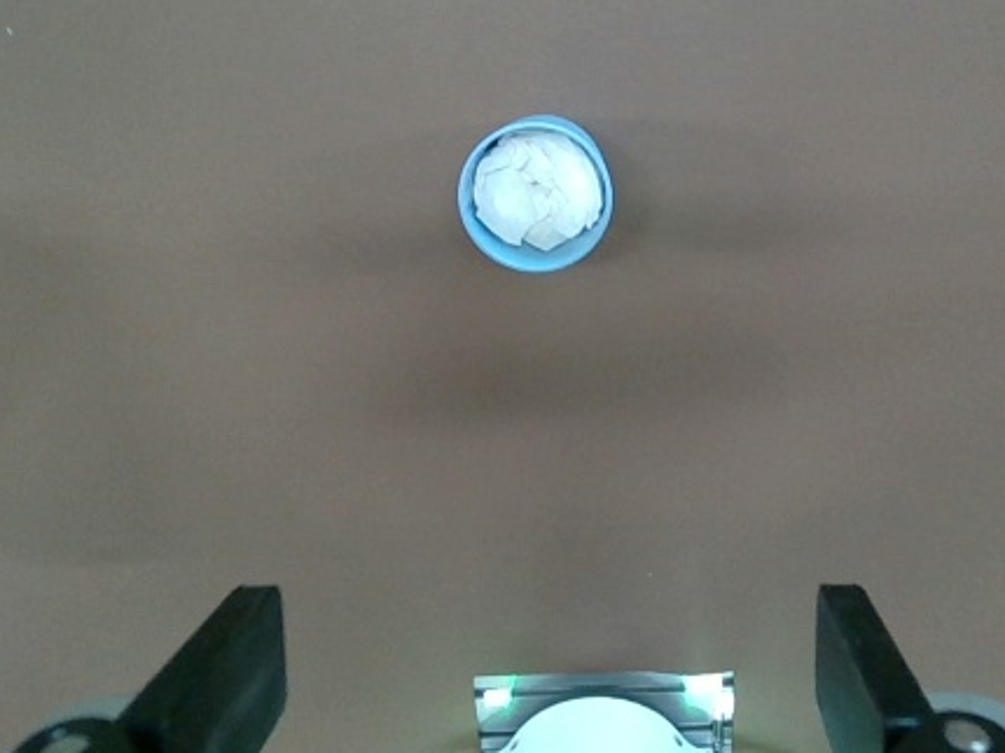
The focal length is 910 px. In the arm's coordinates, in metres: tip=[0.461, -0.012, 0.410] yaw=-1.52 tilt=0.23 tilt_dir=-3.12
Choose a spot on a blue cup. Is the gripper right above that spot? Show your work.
Blue cup: pixel (522, 258)
Spot straight below the gripper: (593, 182)
Gap right in the picture ≈ -0.039 m
Gap up in the picture ≈ -0.038 m
Picture right, in the arm's axes = (cos(yaw), sin(yaw)) = (cos(-1.52), sin(-1.52)) = (0.051, -0.999)
Picture up, in the arm's axes = (-sin(yaw), cos(yaw)) = (0.999, 0.051)
Move = gap right × picture right + gap up × picture up = -0.039 × (0.051, -0.999) + (-0.038) × (0.999, 0.051) = (-0.040, 0.037) m
Goal = tip + move = (0.461, -0.012) + (-0.040, 0.037) = (0.421, 0.025) m
Distance to move = √((-0.040)² + 0.037²) = 0.054 m
Lined up (within 0.02 m)? 0.054 ≥ 0.02, so no
